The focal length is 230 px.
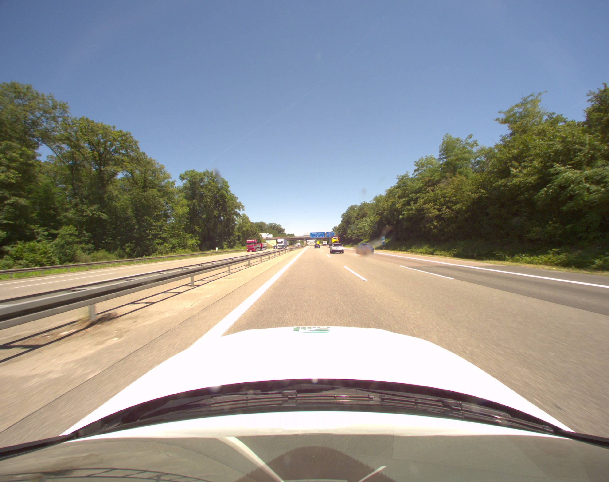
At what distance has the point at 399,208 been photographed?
4296 centimetres

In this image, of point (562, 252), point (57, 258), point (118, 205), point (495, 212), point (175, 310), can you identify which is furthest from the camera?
point (118, 205)

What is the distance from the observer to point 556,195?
1669 cm

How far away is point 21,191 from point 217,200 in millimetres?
50044

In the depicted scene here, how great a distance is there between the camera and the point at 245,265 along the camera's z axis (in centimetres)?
1770

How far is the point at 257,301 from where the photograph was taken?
6227 millimetres

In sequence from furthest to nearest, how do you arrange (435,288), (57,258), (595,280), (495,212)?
(57,258), (495,212), (595,280), (435,288)

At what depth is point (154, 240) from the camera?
56.2 m

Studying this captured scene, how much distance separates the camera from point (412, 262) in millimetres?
17299

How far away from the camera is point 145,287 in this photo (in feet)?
19.0

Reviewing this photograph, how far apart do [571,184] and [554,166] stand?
1538mm

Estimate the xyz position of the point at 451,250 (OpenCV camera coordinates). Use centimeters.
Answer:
(1620, 120, 2589)

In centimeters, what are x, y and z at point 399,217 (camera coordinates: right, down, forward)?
(1767, -428, 4442)

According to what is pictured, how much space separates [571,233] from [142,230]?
6345cm

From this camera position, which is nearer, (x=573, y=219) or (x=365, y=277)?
(x=365, y=277)

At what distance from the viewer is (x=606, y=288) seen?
24.0ft

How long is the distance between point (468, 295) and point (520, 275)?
245 inches

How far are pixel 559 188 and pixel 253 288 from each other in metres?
22.5

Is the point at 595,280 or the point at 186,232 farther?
the point at 186,232

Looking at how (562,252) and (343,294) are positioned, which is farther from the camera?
(562,252)

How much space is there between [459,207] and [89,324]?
32.5m

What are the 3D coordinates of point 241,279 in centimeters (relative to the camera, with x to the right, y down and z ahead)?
(-302, 179, 1026)

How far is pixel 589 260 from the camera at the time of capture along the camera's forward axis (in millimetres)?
12270
